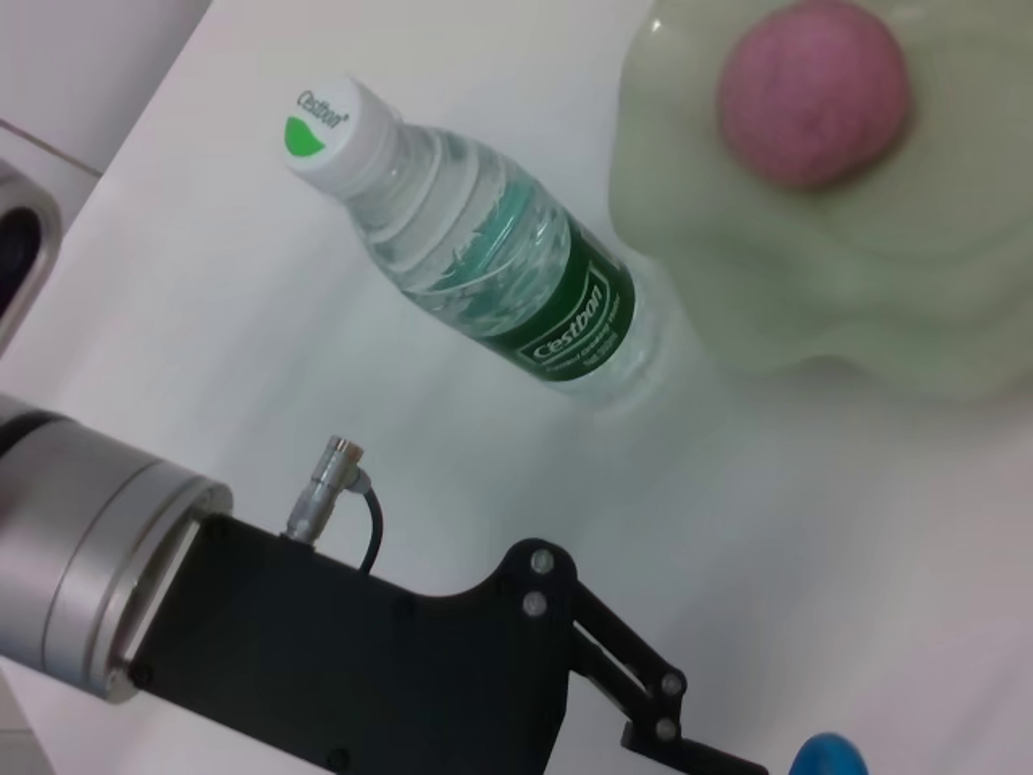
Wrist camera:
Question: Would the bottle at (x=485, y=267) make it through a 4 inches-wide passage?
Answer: Yep

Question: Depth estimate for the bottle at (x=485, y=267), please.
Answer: 12 inches, roughly.

